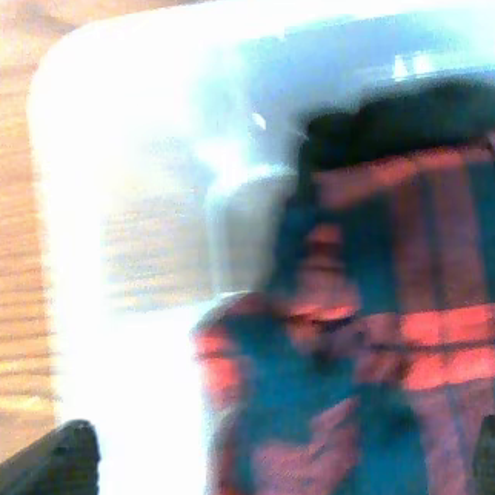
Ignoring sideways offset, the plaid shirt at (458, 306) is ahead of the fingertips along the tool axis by 7 cm.
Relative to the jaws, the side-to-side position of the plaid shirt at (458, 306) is 6 cm right.
